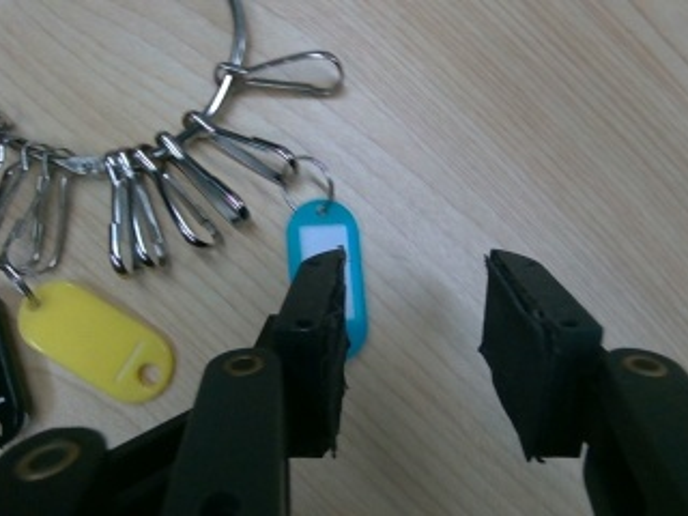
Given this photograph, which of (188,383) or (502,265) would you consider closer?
(502,265)

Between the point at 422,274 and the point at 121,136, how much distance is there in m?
0.103

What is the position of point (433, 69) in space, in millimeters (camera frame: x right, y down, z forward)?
(29, -60, 147)

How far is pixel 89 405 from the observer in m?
0.144

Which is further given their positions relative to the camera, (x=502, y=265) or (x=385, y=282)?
(x=385, y=282)

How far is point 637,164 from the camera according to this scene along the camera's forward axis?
0.141 meters

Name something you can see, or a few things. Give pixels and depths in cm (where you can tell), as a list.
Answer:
- blue key tag (325,218): 14.0 cm
- wooden table (622,130): 14.2 cm
- metal key ring (235,65)

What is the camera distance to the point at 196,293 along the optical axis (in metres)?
0.145

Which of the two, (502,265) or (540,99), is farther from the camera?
(540,99)

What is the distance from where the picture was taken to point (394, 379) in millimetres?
140

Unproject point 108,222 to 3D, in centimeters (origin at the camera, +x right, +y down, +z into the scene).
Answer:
(-7.1, -1.1, 14.8)

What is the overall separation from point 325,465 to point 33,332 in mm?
94

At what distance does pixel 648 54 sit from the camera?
144 millimetres

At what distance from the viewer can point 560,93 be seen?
144 mm

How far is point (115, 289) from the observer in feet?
0.479

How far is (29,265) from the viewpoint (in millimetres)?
147

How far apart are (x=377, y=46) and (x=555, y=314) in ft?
0.365
